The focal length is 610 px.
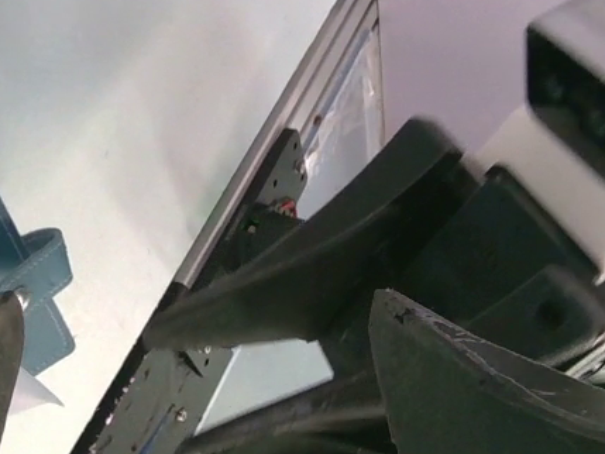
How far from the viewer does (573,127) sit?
0.189 meters

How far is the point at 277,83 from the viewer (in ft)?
1.516

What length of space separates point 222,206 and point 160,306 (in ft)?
0.275

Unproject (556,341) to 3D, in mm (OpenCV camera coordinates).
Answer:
(64, 30, 168)

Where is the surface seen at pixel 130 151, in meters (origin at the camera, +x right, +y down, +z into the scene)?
(-0.092, -0.040, 0.312)

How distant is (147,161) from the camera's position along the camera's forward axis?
1.079ft

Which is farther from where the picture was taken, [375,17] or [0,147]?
[375,17]

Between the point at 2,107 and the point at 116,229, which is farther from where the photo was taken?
the point at 116,229

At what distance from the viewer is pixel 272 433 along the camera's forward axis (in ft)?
0.584

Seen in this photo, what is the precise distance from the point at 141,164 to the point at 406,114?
47.4cm

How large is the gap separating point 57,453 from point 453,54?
0.530 metres

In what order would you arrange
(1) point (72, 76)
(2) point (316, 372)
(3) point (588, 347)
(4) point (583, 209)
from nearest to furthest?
1. (3) point (588, 347)
2. (4) point (583, 209)
3. (1) point (72, 76)
4. (2) point (316, 372)

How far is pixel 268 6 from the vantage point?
1.376 ft

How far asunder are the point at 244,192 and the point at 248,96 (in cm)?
6.9

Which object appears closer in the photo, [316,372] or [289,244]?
[289,244]

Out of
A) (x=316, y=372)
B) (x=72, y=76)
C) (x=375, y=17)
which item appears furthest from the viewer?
(x=316, y=372)

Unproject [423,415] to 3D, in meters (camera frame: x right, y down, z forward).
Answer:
(0.022, 0.035, 0.118)

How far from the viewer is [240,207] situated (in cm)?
43.8

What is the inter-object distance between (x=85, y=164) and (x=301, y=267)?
5.21 inches

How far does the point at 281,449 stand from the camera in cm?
18.6

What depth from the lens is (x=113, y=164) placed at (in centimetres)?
30.1

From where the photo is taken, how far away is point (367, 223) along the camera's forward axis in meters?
0.210

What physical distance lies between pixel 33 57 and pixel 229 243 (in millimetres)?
215
